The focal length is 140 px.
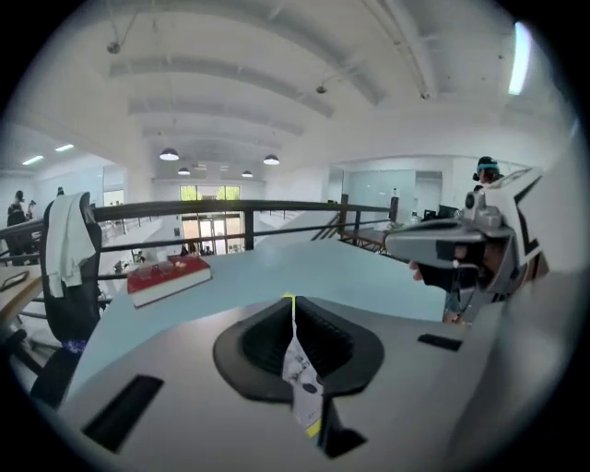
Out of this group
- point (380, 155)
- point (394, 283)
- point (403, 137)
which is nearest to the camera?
point (394, 283)

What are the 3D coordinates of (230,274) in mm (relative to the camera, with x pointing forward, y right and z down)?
(478, -236, 162)

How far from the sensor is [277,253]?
717 millimetres

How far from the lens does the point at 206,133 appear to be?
367.3 cm

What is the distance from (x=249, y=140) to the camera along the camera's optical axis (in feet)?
14.853

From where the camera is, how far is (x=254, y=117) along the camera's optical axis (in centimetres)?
351.2

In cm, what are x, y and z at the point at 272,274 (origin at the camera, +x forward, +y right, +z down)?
(49.9, -8.1, 16.2)

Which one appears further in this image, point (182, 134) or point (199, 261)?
point (182, 134)

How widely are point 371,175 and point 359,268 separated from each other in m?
5.240

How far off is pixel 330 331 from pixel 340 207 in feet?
4.694

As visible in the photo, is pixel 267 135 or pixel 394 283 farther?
pixel 267 135

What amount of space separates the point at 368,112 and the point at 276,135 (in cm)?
322.6

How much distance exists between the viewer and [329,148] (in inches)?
154.29

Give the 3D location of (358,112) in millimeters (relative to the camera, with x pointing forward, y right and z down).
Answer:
(2822, 1727, -3215)

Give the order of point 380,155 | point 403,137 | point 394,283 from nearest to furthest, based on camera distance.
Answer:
point 394,283, point 403,137, point 380,155

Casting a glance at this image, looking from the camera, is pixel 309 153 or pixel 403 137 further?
pixel 309 153

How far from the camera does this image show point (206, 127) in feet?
11.191

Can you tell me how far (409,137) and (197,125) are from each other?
229.19 inches

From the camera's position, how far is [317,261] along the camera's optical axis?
63.2cm

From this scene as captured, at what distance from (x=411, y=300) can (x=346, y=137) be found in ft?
14.339

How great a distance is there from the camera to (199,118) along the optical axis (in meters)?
2.915

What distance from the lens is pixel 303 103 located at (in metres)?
2.923

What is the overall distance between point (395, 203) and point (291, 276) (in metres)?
2.908
